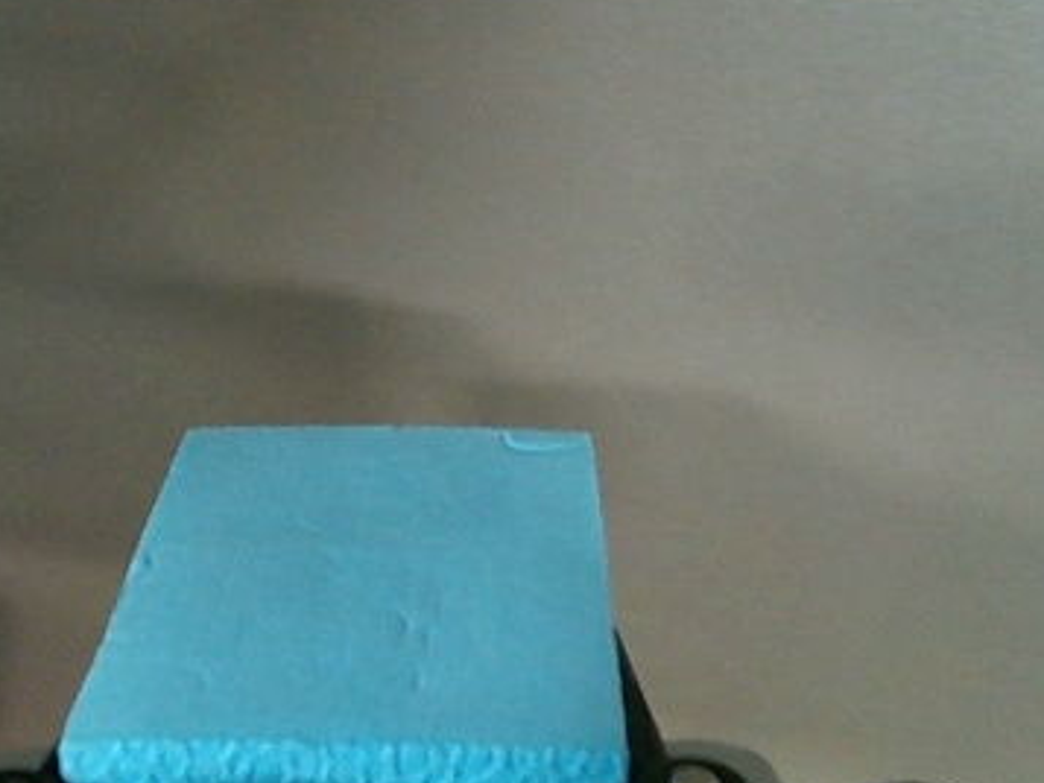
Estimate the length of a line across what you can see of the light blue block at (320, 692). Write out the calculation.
Physical size ≈ 5.6 cm
Opposite edges: (83, 692), (618, 692)
Size in pixels = 618 − 83 = 535 px
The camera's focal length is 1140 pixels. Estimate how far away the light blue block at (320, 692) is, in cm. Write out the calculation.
Depth = focal length × physical size / size in pixels = 1140 × 5.6 / 535 = 11.9 cm
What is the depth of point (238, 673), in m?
0.119
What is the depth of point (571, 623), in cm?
12.6
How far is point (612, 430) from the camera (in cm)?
23.7
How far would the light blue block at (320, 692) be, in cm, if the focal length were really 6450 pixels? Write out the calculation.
Depth = focal length × physical size / size in pixels = 6450 × 5.6 / 535 = 67.5 cm
